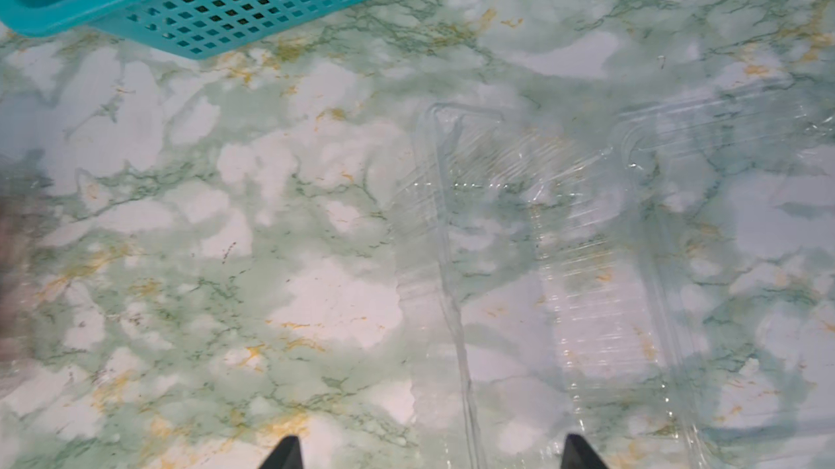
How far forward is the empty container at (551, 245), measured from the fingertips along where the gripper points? The empty container at (551, 245): 16.5 centimetres.
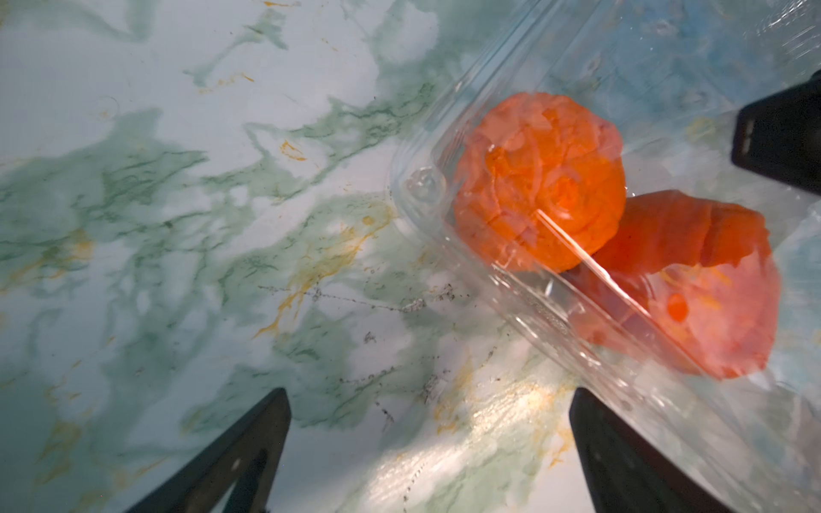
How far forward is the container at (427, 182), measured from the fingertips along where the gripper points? The container at (427, 182): 8.2 centimetres.
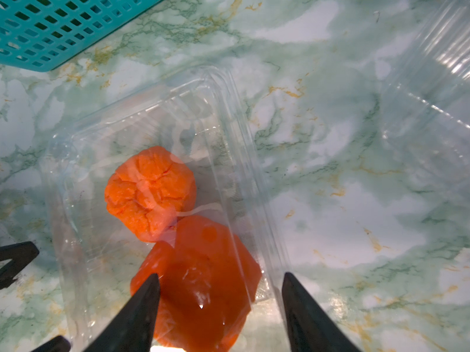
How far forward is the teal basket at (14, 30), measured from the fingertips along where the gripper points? The teal basket at (14, 30): 12.4 centimetres.
